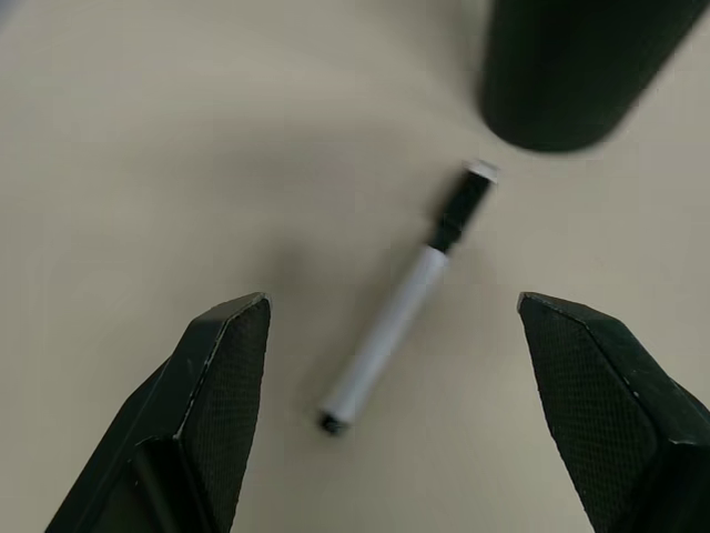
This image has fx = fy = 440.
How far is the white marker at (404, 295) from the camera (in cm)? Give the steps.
True size: about 1.0 cm
Edges: (395, 290), (421, 306)
Size in pixels = sqrt((421 - 395)^2 + (306 - 290)^2) = 31 px
Depth = focal length * true size / size in pixels = 440 * 1.0 / 31 = 14.2 cm
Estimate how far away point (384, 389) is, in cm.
14.1
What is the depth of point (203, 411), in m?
0.063
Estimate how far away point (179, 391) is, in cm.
6.3
